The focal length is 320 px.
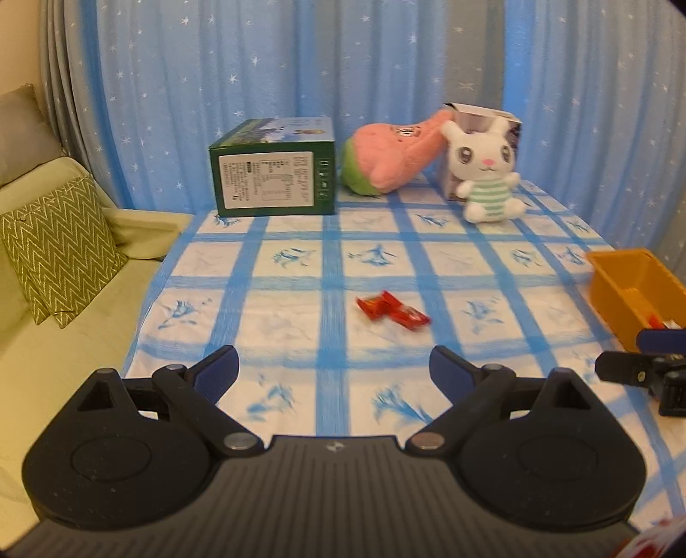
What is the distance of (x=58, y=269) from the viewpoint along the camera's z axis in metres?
0.728

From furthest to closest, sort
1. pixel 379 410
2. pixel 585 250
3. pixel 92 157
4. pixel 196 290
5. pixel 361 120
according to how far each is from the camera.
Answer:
pixel 92 157
pixel 361 120
pixel 585 250
pixel 196 290
pixel 379 410

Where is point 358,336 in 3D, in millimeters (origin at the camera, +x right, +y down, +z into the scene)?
(25, 69, 336)

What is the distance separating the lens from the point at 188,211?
1113mm

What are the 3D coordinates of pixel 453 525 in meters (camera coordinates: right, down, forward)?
(0.019, 0.041, 0.037)

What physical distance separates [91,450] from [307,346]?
0.283 m

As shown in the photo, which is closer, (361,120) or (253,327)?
(253,327)

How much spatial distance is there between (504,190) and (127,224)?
1.163m

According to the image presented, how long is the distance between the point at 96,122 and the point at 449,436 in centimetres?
140.0

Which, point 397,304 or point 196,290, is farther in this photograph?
point 196,290

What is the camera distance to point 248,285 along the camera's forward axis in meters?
0.396

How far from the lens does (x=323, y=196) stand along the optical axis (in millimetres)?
525

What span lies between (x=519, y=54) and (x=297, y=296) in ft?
2.721

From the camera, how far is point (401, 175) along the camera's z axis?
55.8cm

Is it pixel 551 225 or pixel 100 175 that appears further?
pixel 100 175

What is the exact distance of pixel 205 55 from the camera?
740 mm

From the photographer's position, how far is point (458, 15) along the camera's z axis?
51.7cm

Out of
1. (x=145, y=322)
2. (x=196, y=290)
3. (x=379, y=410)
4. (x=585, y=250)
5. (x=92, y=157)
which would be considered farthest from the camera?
(x=92, y=157)

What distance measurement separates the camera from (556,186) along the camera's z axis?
0.741m

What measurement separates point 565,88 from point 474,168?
486 mm

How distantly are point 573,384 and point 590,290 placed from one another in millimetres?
428

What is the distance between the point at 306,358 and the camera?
0.313 metres

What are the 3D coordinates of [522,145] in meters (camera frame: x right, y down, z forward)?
(0.523, -0.350, 0.731)
